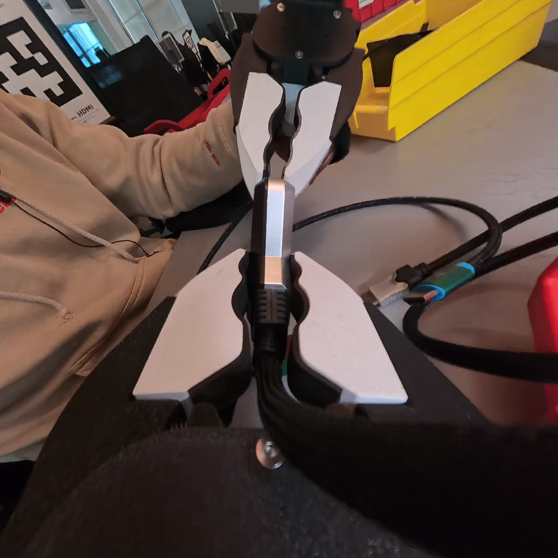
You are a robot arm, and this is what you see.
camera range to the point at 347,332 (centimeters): 8.2
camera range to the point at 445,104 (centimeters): 35.8
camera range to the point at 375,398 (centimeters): 6.5
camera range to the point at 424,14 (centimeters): 46.2
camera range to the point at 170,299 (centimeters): 9.3
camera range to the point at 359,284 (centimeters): 23.4
